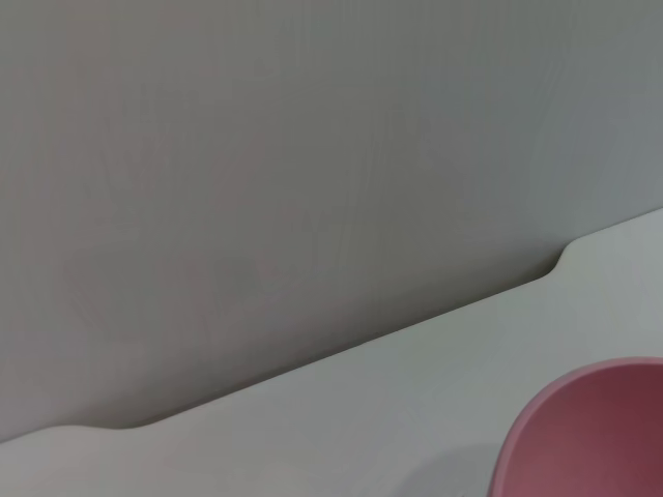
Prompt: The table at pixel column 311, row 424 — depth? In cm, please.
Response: 38.9 cm

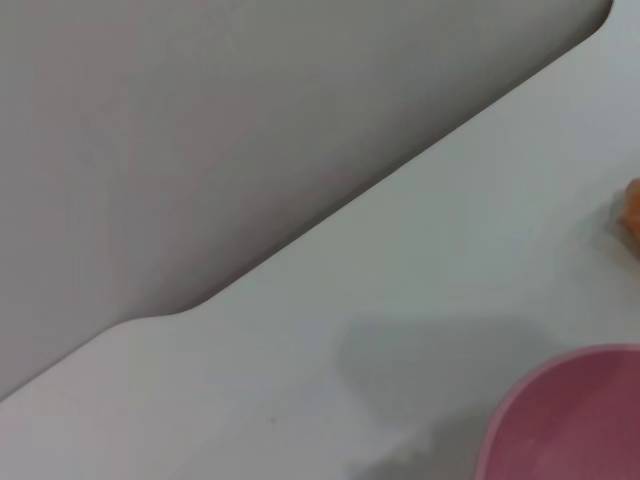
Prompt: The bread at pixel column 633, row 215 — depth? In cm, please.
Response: 31.3 cm

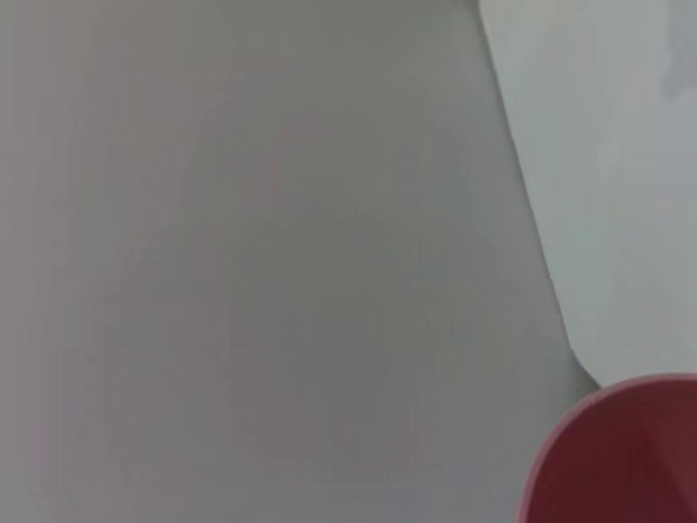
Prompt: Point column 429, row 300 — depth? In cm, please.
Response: 46.2 cm

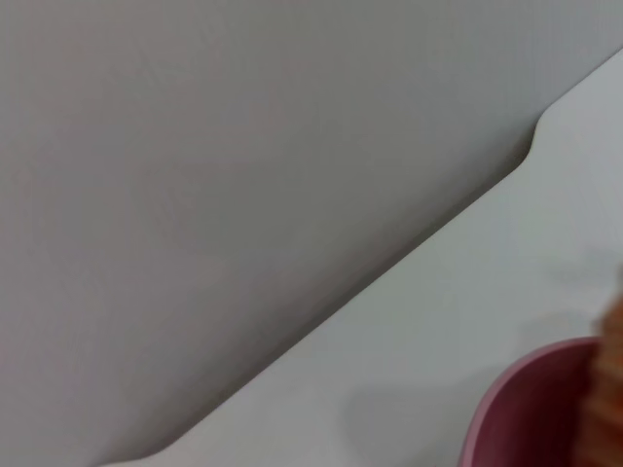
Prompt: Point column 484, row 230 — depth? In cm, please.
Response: 40.7 cm

